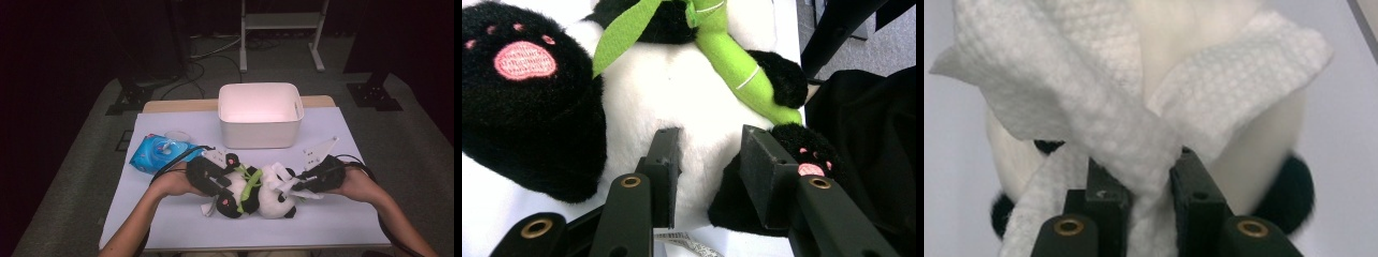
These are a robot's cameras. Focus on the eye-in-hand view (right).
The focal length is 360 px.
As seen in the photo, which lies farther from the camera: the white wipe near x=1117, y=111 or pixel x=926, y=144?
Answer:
pixel x=926, y=144
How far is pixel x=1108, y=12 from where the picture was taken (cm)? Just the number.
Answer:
11.8
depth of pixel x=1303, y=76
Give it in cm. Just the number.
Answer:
12.3
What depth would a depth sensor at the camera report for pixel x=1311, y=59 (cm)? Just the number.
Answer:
12.6
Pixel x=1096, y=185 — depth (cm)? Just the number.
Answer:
8.2
